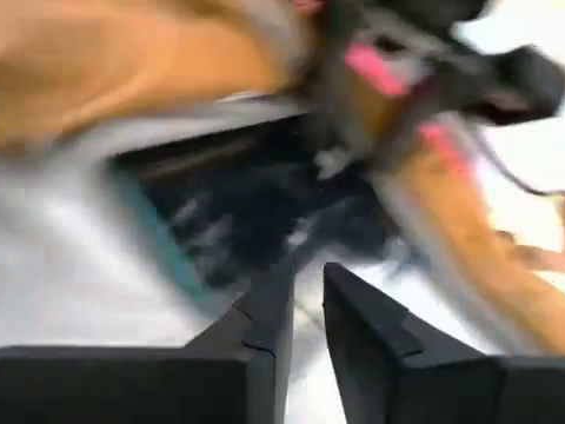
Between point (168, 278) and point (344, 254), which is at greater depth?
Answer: point (344, 254)
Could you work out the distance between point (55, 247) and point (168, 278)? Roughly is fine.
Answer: ~4 cm
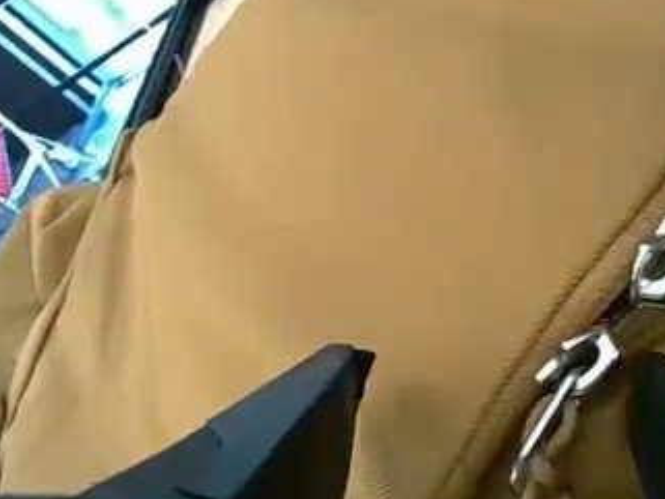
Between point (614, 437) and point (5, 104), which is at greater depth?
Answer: point (5, 104)
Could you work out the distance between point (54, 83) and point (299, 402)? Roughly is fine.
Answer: ~392 cm
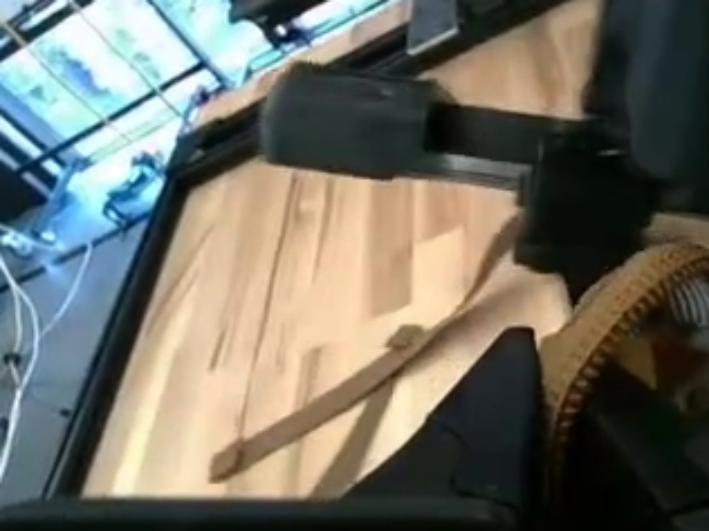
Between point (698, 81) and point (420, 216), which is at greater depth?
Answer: point (420, 216)
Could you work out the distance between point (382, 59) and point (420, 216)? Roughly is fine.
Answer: ~25 cm
